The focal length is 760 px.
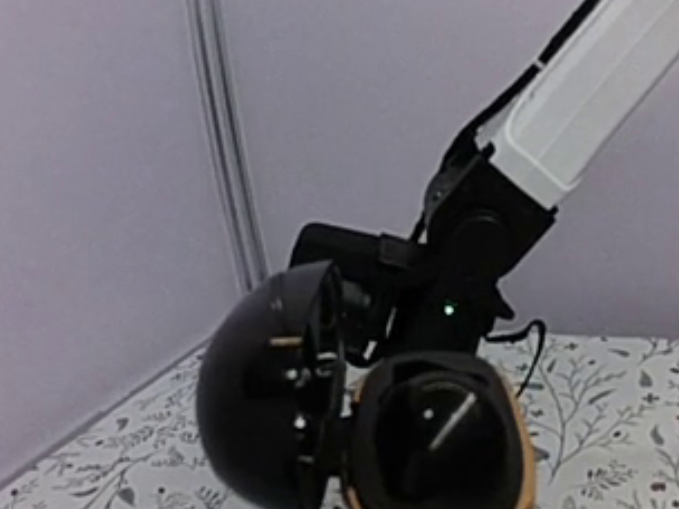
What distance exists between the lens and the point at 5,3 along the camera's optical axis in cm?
68.1

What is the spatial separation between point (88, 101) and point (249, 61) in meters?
0.23

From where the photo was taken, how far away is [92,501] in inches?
24.96

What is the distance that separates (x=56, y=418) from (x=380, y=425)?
2.474 feet

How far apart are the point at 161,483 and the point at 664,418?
1.438 feet

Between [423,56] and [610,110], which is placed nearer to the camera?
[610,110]

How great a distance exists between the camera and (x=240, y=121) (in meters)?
0.97

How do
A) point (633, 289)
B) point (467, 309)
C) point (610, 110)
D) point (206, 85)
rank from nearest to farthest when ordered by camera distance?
point (610, 110) < point (467, 309) < point (633, 289) < point (206, 85)

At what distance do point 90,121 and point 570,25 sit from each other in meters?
0.55

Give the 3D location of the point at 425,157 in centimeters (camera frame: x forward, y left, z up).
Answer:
(85.6, -9.7, 11.0)

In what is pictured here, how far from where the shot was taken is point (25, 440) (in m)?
0.72

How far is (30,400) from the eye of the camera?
0.73m

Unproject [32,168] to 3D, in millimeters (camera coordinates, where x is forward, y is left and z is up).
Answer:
(729, 312, 81)

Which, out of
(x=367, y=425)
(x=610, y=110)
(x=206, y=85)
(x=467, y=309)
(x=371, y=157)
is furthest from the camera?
(x=206, y=85)

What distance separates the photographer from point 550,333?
0.79 metres

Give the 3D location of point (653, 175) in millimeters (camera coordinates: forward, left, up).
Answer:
(729, -320, 78)

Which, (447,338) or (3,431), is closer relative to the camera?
(447,338)

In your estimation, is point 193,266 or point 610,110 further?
point 193,266

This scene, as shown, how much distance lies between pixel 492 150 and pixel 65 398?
1.842 ft

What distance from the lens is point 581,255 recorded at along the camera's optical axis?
0.80 meters

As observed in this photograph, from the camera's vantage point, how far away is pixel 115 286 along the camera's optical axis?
2.738ft

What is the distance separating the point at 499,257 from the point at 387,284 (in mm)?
67

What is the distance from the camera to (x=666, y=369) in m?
0.67
